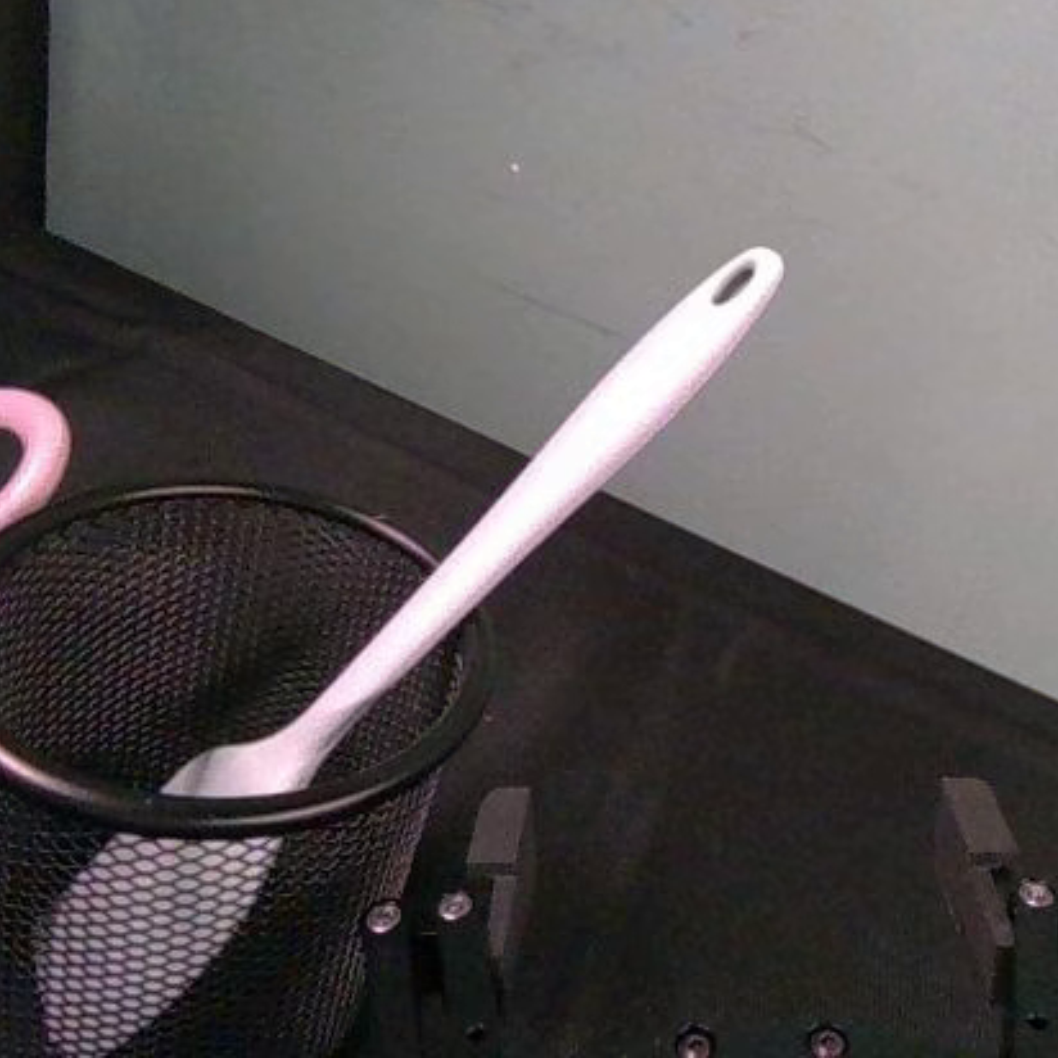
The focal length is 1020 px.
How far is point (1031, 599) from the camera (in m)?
0.733
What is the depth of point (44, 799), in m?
0.146
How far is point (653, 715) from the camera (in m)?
0.341
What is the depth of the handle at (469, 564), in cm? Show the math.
True size ~ 13.5 cm
Edge pixels: (297, 737), (777, 257)
Apparent size = sqrt((777 - 297)**2 + (737 - 257)**2) = 679 px
Distance = focal length * true size / apparent size = 1020 * 13.5 / 679 = 20.3 cm
